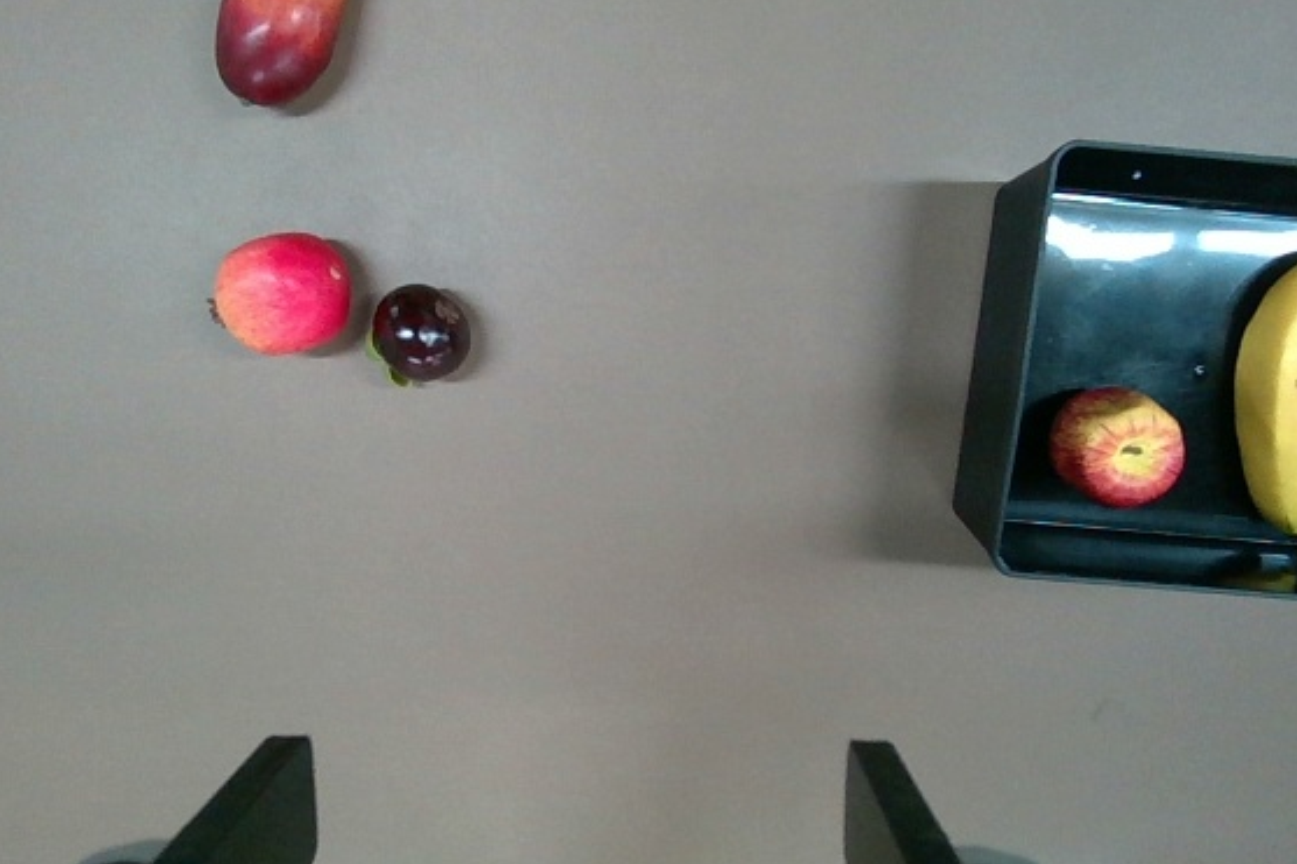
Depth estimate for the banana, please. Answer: 55.2 cm
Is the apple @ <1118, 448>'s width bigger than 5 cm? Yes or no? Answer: yes
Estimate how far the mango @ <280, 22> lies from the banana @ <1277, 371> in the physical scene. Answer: 63.4 cm
